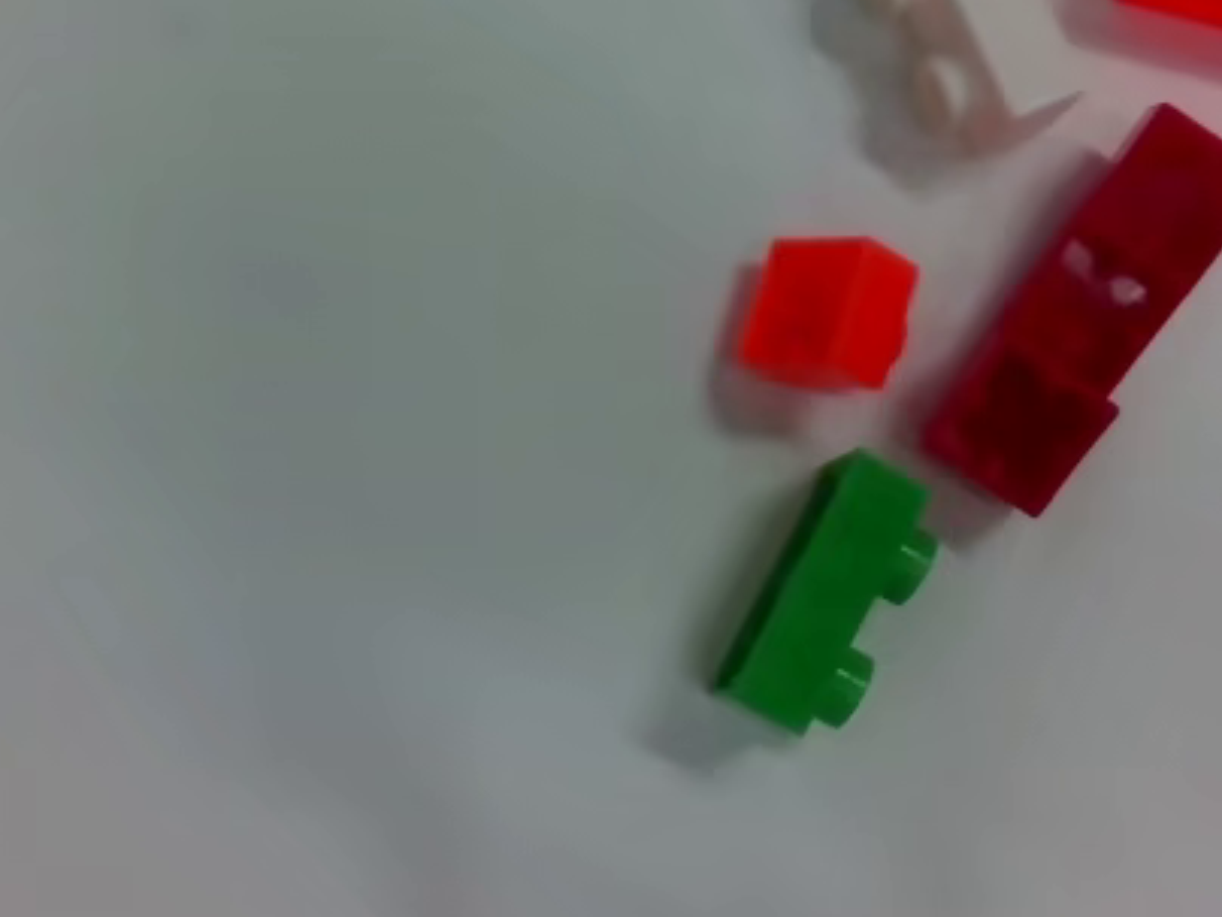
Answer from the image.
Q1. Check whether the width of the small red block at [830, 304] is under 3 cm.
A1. Yes.

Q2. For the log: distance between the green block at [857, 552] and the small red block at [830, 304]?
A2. 2.9 cm.

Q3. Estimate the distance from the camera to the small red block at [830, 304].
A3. 21.2 cm.

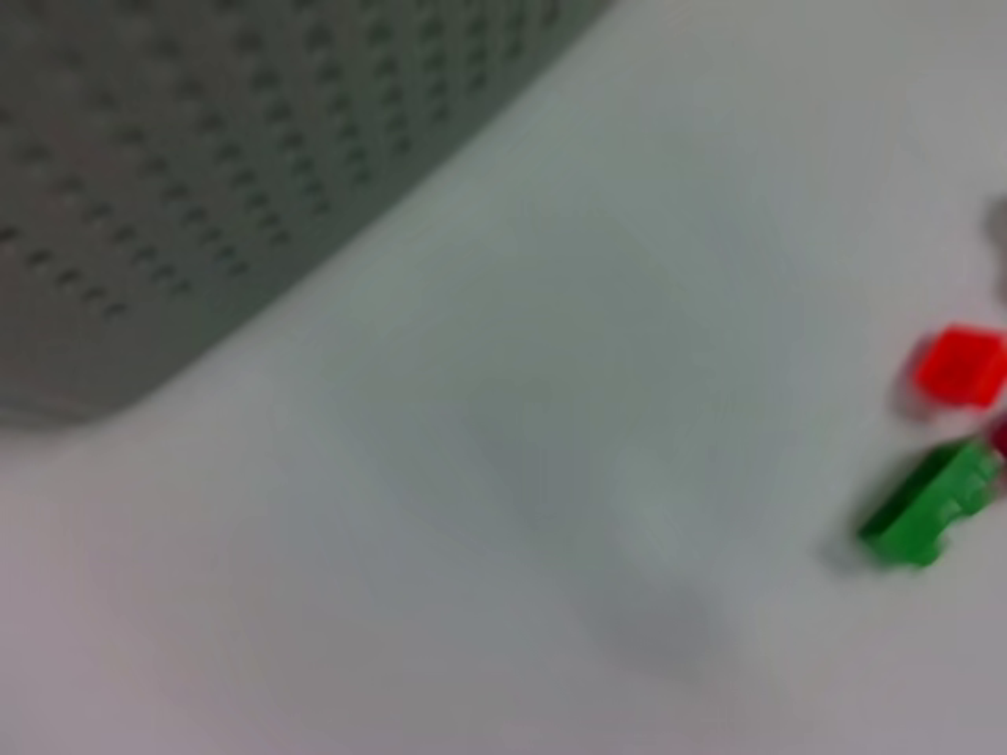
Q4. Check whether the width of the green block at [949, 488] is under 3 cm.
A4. Yes.

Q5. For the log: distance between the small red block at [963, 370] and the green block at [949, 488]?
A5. 2.8 cm.

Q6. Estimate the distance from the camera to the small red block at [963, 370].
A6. 22.3 cm.

